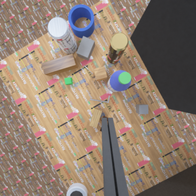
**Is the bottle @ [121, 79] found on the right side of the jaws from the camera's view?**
yes

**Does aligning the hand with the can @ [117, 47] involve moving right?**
yes

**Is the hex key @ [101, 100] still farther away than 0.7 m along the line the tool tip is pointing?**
no

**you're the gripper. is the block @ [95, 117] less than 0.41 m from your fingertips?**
yes

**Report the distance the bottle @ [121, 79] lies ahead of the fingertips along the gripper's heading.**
about 0.154 m

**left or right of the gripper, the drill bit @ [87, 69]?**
left

